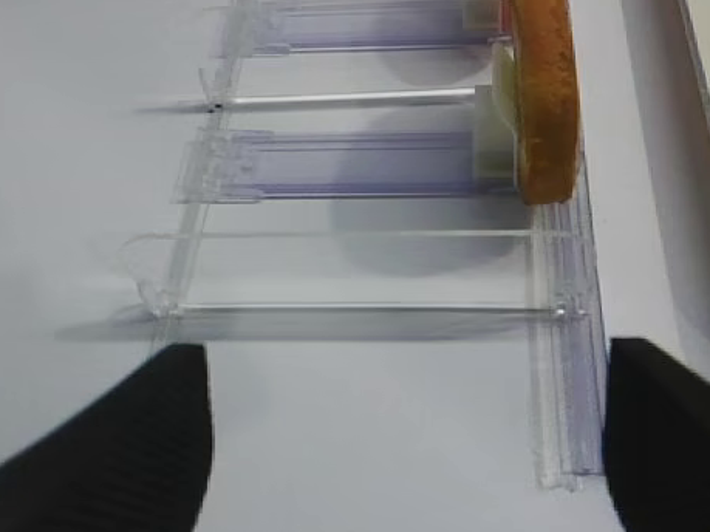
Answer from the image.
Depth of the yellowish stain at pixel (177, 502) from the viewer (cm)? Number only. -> Not in view.
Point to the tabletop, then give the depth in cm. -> (47, 113), 44.8 centimeters
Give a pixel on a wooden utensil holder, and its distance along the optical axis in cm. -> Not in the image.
